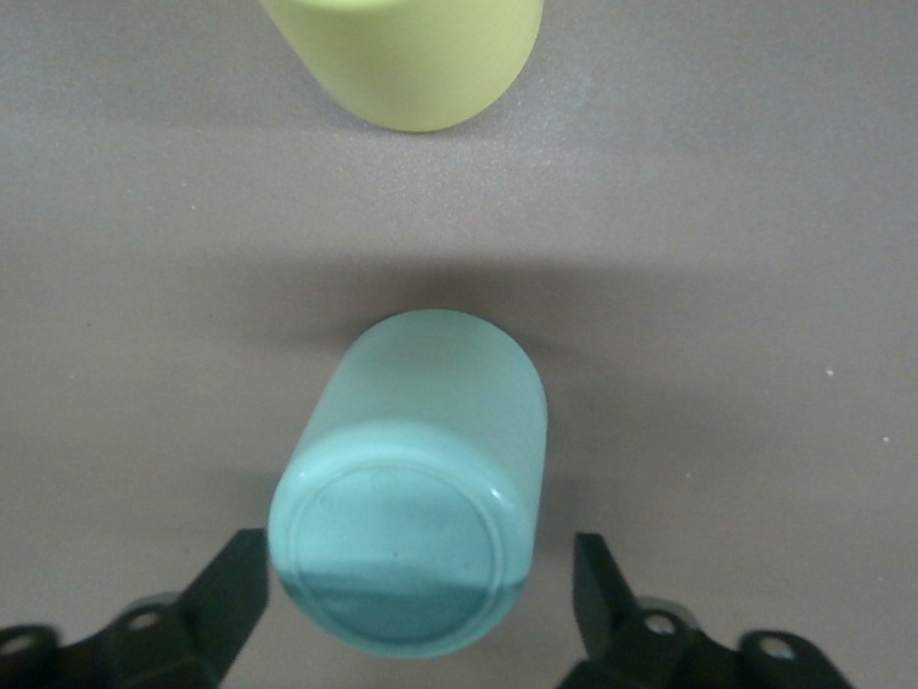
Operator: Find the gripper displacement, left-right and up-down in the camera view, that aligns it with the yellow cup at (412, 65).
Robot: left 0.1 cm, then up 12.6 cm
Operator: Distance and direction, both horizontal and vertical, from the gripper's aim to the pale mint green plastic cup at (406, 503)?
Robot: left 0.1 cm, then up 3.5 cm
